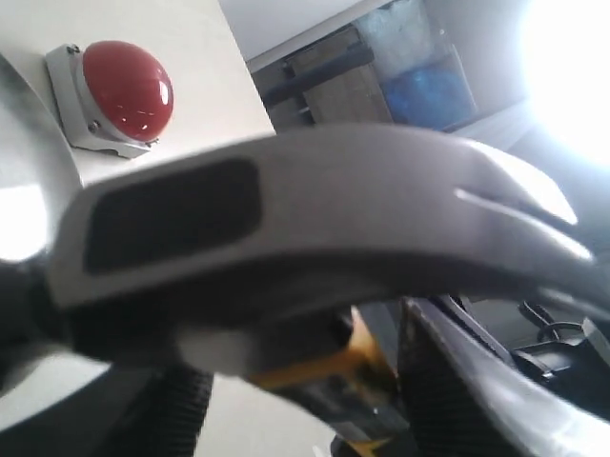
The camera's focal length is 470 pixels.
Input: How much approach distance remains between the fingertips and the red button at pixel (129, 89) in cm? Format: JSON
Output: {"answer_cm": 28.3}
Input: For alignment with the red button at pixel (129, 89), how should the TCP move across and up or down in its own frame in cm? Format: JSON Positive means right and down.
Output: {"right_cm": -14.0, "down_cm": -2.8}
